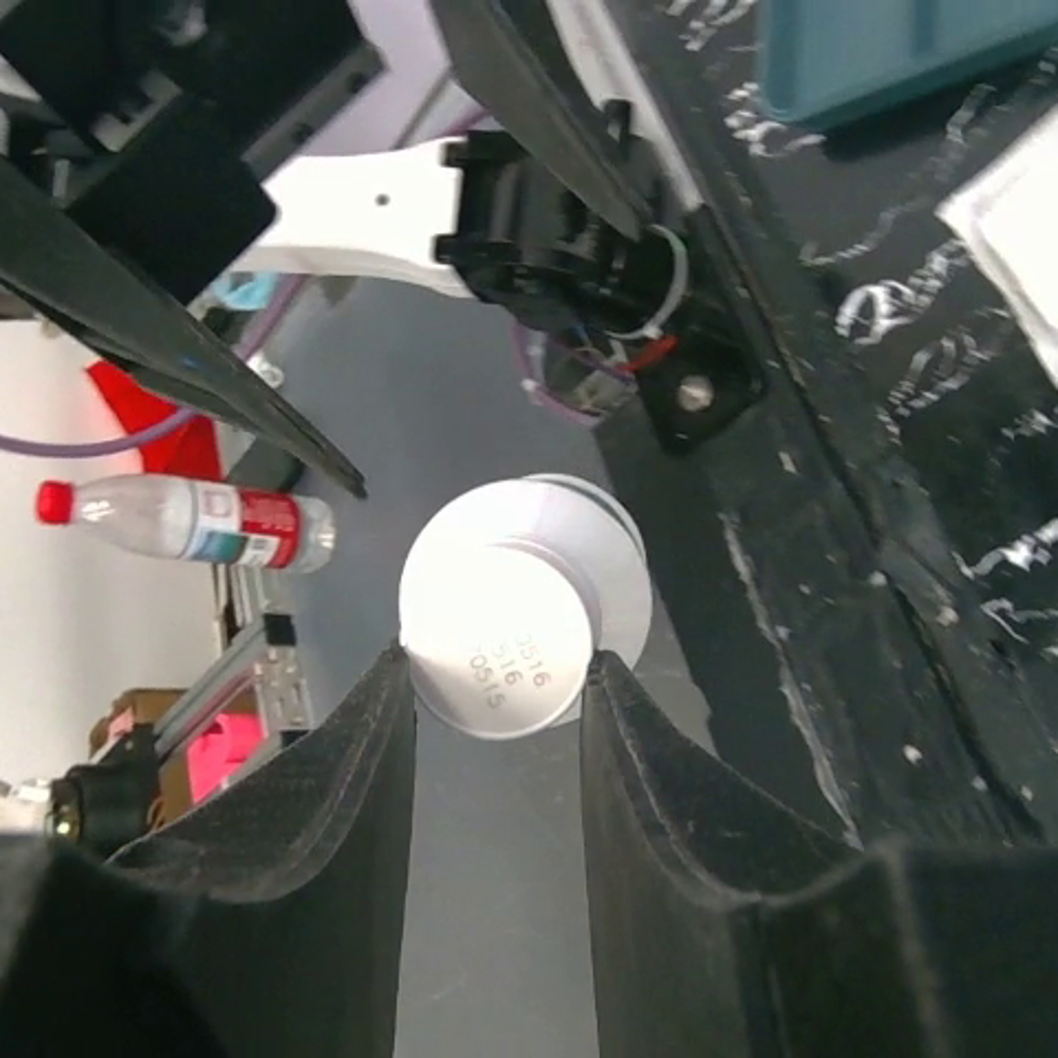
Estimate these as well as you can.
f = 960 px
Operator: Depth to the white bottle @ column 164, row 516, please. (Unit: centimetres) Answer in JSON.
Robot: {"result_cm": 70.7}
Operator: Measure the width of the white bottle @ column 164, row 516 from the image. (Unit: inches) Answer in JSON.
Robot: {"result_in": 2.4}
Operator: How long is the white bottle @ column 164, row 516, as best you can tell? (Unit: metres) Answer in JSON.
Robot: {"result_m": 0.226}
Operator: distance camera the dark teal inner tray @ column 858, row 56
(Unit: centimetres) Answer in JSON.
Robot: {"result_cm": 46.0}
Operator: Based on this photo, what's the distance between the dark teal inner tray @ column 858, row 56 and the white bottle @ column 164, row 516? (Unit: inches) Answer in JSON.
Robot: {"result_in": 21.2}
